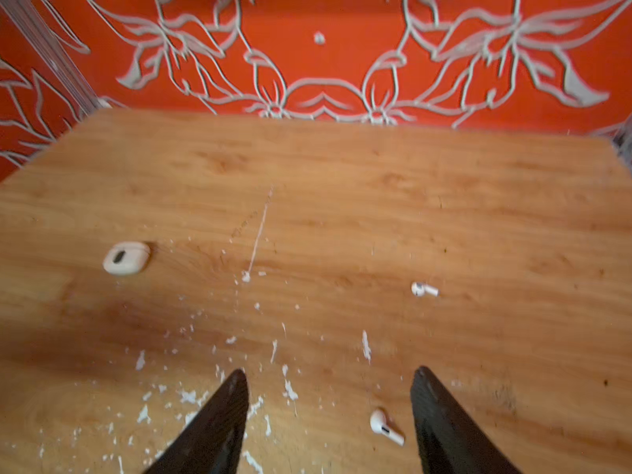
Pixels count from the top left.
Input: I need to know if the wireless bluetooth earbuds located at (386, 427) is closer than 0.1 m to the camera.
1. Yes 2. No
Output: 2
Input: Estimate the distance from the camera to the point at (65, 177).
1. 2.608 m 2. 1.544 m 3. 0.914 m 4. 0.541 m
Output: 4
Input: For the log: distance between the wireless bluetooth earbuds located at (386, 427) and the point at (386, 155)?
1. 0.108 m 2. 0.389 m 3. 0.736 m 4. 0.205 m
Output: 2
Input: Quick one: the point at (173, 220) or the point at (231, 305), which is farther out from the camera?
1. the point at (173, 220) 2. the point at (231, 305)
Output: 1
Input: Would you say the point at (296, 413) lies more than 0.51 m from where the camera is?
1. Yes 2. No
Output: 2
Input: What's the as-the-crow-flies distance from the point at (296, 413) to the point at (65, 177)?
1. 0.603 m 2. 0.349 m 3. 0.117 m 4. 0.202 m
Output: 1
